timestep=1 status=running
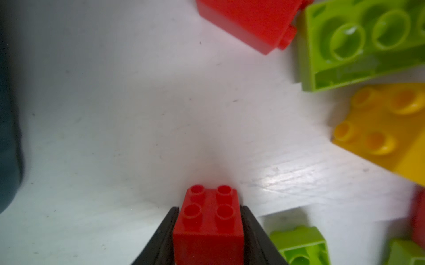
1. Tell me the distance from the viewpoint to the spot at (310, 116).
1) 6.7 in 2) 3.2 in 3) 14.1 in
2
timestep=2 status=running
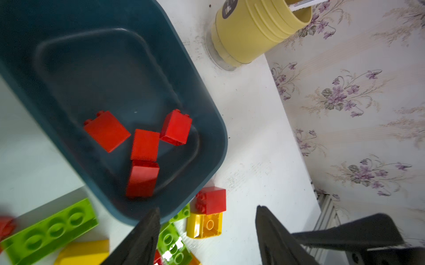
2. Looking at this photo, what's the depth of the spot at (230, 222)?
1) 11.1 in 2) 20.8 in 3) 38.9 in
1
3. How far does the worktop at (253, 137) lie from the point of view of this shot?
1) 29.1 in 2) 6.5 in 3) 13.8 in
3
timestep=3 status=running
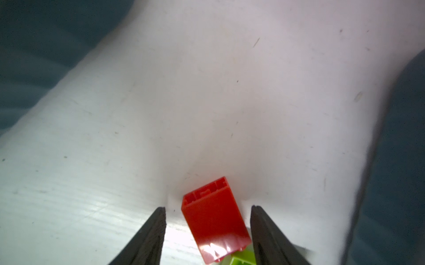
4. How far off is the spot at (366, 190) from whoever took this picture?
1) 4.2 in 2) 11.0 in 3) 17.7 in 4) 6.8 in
1
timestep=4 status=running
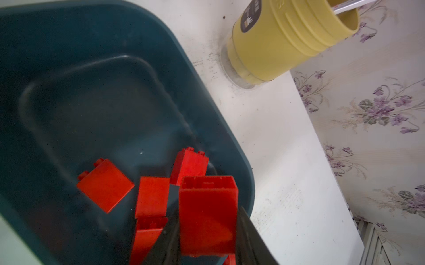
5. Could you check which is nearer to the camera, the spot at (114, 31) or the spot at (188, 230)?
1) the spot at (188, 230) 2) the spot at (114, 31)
1
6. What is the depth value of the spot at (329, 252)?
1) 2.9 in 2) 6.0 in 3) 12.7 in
3
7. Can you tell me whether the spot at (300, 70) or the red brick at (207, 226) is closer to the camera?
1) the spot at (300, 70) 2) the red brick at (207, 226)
2
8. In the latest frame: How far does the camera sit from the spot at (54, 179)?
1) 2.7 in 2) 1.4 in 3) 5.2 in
3
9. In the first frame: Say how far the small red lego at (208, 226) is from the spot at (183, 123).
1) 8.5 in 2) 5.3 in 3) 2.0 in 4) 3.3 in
3
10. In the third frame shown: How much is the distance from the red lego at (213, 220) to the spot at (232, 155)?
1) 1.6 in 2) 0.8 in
1
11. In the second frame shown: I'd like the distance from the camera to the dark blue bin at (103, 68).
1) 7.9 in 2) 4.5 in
1
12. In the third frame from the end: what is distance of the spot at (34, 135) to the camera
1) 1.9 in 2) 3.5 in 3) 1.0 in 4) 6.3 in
4
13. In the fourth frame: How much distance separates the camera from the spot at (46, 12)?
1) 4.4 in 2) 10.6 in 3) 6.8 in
1
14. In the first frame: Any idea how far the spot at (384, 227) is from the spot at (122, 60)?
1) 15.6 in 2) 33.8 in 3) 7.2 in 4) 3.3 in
3
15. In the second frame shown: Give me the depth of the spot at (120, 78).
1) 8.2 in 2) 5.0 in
1
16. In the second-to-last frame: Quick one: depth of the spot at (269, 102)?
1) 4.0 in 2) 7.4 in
1
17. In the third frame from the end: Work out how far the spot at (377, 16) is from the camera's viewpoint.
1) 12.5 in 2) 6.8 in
1
